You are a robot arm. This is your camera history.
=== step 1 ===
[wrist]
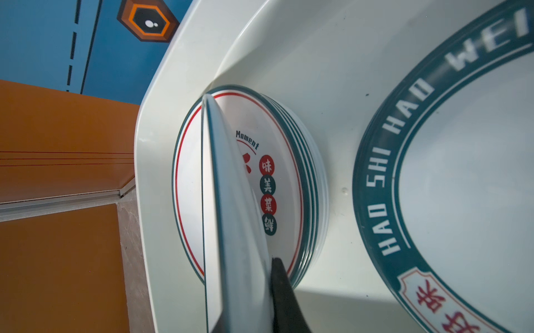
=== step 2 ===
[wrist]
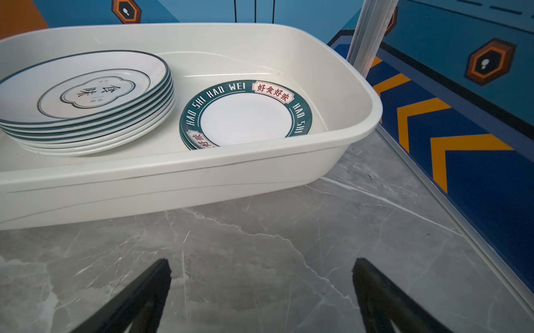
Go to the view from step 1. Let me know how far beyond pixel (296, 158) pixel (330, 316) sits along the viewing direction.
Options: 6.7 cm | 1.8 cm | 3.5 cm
3.5 cm
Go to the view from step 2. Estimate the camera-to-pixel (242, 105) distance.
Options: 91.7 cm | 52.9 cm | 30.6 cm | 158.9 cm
30.6 cm
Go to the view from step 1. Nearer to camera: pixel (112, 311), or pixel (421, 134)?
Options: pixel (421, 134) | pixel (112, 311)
pixel (421, 134)
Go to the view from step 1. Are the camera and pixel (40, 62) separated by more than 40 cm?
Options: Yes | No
No
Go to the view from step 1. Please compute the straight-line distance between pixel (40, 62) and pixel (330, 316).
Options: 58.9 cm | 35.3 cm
35.3 cm
